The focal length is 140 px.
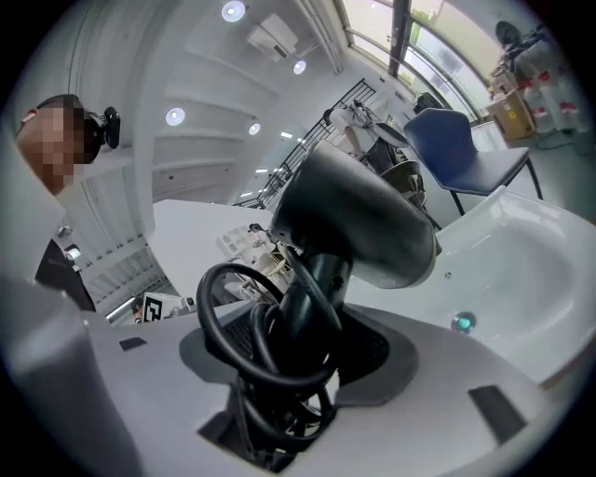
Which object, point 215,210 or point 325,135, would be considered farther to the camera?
point 325,135

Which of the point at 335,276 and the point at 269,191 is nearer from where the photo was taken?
the point at 335,276

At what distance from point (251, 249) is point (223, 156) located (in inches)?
198.58

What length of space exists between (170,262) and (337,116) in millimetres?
3379

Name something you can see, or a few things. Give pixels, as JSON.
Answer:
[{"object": "coiled black cord", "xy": [264, 349]}]

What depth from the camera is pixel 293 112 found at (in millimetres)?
5203

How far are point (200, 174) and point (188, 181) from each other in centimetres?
66.1

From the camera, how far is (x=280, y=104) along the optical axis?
185.12 inches

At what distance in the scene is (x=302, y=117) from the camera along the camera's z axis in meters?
5.439

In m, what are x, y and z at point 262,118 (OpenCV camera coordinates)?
(-1.577, -5.105, 4.999)

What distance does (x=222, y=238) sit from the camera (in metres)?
3.436

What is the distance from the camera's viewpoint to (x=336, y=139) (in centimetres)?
469.8

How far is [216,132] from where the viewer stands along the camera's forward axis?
441.6 cm

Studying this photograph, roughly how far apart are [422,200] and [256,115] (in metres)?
6.810

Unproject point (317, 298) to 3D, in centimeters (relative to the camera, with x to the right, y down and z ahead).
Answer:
(1.0, 3.3, 7.0)

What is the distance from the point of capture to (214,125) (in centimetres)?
407.1

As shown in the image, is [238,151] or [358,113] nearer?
[358,113]

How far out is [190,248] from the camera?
2.551m
